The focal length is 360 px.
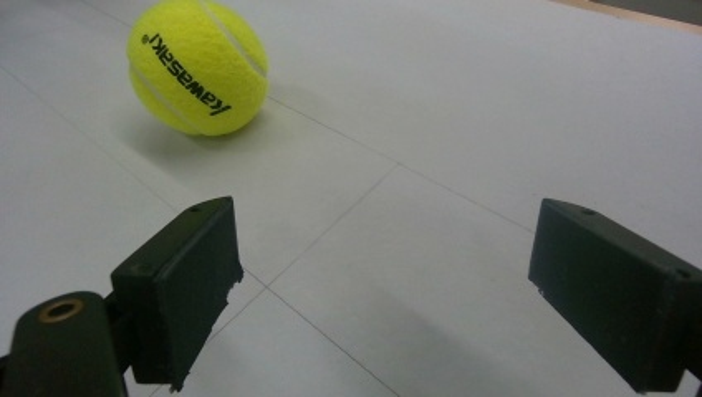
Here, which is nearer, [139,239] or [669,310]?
[669,310]

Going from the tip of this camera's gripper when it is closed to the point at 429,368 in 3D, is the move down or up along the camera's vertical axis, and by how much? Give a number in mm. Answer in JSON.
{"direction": "down", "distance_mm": 49}

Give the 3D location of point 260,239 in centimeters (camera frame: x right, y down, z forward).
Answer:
(-3.8, 1.7, 15.5)

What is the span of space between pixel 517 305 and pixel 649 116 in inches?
6.93

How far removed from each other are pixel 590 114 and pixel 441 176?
118 mm

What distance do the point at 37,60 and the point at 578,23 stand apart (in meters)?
0.434

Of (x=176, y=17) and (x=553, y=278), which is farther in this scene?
(x=176, y=17)

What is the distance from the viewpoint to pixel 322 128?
20.8 centimetres

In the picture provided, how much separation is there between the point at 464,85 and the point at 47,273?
9.71 inches

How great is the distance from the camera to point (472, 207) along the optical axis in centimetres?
17.0

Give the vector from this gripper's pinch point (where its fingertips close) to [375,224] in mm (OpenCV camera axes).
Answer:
(2, 3, 50)

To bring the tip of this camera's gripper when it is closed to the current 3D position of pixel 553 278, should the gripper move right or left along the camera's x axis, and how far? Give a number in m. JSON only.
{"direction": "right", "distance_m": 0.042}

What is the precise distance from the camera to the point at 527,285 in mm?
142

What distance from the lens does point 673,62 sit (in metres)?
0.269

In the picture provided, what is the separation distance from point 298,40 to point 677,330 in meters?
0.283

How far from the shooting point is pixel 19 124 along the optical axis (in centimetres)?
20.4

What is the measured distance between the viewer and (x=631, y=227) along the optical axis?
6.42 inches

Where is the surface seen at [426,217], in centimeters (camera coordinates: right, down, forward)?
(3.5, 0.8, 16.5)

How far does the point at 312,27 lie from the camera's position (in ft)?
0.984

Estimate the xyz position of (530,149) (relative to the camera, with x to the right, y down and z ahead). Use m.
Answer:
(0.101, -0.028, 0.199)

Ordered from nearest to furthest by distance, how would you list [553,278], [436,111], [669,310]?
[669,310] → [553,278] → [436,111]

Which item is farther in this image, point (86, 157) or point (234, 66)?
point (86, 157)

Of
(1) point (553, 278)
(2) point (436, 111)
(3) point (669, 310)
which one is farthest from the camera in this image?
(2) point (436, 111)

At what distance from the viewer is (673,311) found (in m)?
0.060

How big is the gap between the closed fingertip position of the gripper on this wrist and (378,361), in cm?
4.8

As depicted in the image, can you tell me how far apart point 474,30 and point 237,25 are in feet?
0.709

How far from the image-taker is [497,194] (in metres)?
0.176
